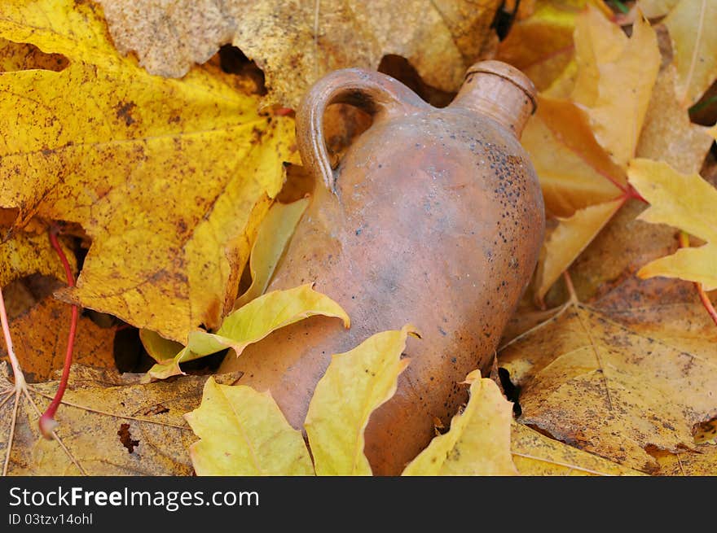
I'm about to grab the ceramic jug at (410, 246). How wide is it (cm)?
9.6 cm
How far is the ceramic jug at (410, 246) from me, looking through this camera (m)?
0.487 m
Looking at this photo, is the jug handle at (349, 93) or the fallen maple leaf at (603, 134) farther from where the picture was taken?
the fallen maple leaf
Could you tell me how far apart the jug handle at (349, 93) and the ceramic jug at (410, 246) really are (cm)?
7.7 cm
